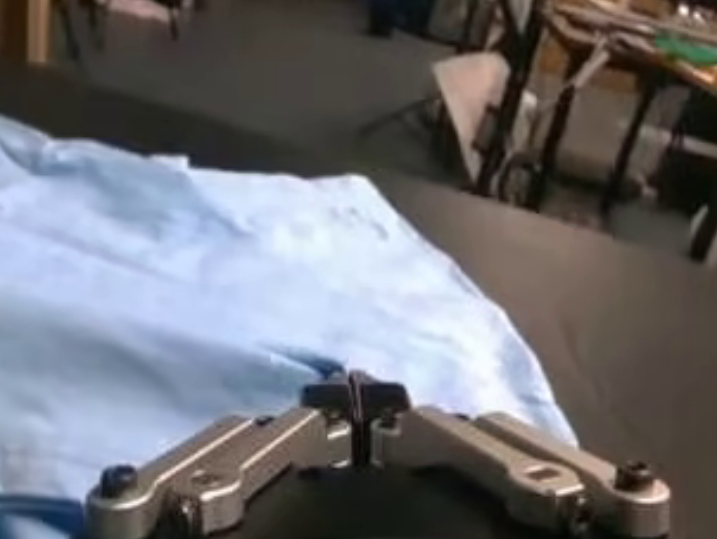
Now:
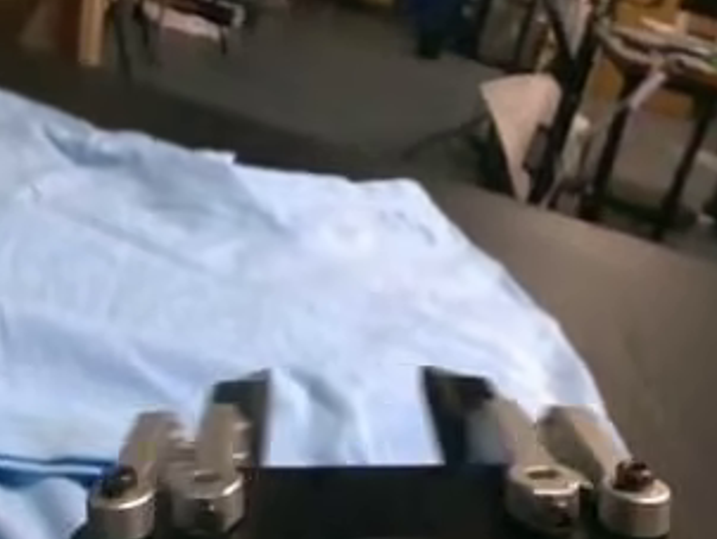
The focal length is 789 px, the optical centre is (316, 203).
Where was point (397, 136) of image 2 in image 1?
[350, 115]
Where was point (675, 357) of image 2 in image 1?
[615, 342]
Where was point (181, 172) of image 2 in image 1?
[138, 179]
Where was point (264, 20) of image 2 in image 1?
[214, 1]
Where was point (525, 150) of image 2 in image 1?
[475, 129]
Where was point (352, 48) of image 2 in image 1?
[302, 29]
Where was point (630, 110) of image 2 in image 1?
[576, 89]
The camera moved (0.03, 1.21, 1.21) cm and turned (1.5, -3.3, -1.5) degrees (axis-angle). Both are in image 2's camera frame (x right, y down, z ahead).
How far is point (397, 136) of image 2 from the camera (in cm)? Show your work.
Same point in image 1: (350, 115)
Lens distortion: small
Without the rotation = (350, 115) rotated by (-1.5, 3.3, 1.5) degrees = (398, 137)
Disparity in x = 398 - 397 = 1 px, too small to triangulate
Estimated depth ~ 359.7 cm
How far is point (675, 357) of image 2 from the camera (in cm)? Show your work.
Same point in image 1: (615, 342)
Lens distortion: small
Without the rotation = (615, 342) rotated by (-1.5, 3.3, 1.5) degrees = (666, 376)
Disparity in y = 376 - 357 = 19 px
Pixels from centre = 376 - 203 = 173 px
Depth = (focal length * move down - pixels from centre * move ahead) / disparity = (789 * 1.21 - 173 * 1.21) / 19 = (954.69 - 209.33) / 19 = 745.36 / 19 = 39.2 cm
